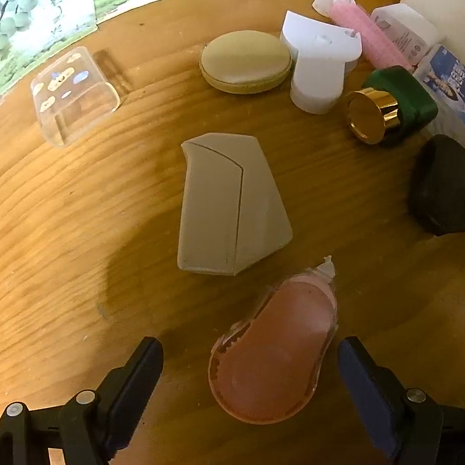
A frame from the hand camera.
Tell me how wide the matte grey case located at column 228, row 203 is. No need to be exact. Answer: Probably around 4 cm.
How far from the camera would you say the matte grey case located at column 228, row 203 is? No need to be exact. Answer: 10 cm or so.
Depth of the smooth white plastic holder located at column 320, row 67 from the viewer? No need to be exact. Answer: Approximately 12 cm.
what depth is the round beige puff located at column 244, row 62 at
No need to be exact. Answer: Somewhere near 12 cm.
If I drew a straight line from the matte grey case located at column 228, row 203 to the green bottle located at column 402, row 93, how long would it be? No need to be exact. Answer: They're about 10 cm apart.
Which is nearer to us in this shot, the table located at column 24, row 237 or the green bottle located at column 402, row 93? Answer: The green bottle is closer to the camera.
